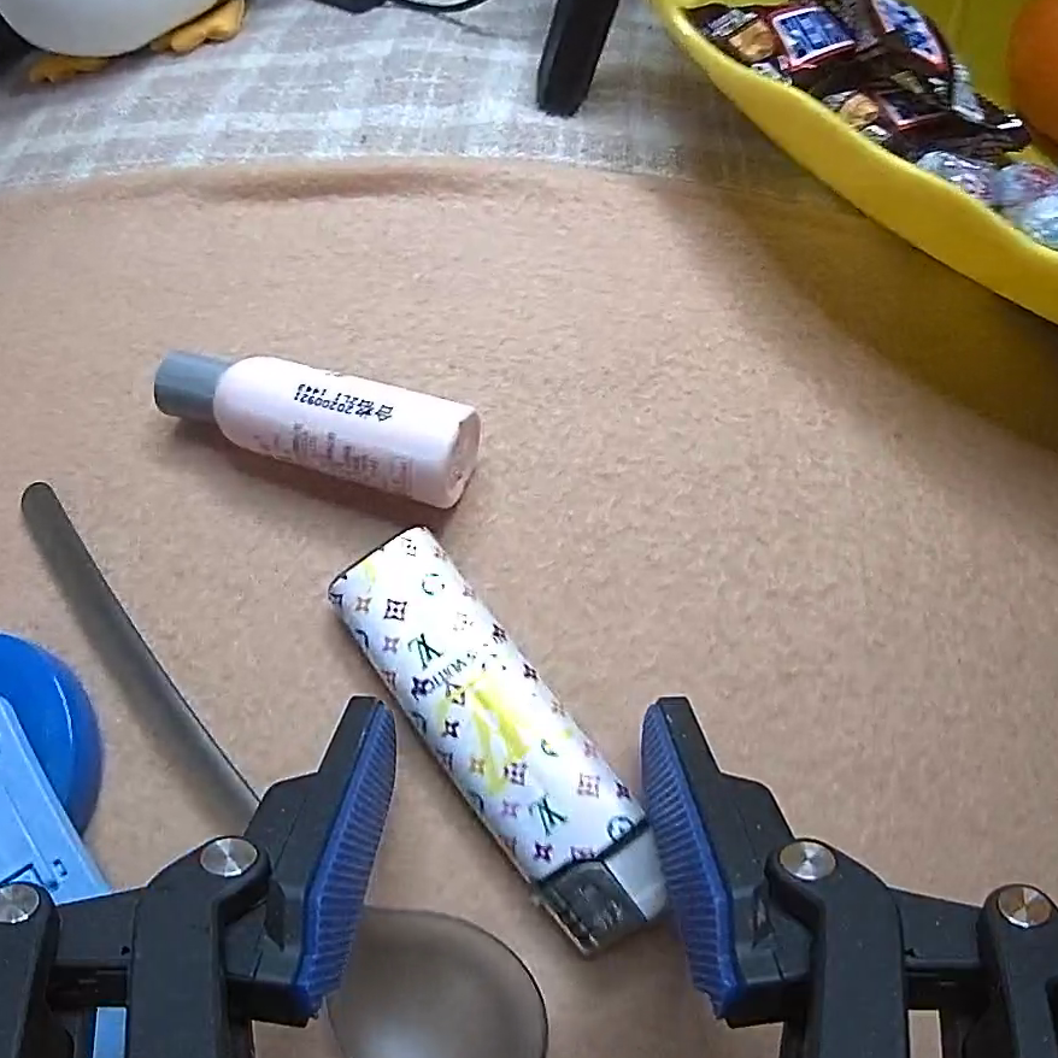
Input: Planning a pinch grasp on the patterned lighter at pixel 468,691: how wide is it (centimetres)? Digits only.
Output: 2.3
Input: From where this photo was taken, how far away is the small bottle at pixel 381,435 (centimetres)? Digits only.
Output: 13.5
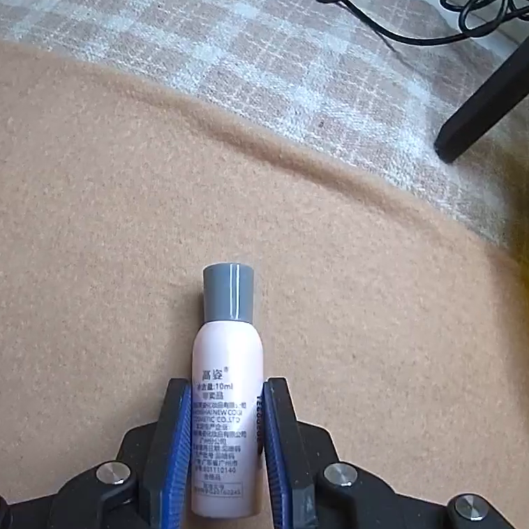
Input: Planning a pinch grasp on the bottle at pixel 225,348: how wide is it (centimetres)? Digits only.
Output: 1.8
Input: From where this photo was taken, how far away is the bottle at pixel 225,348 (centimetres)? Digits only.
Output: 11.5
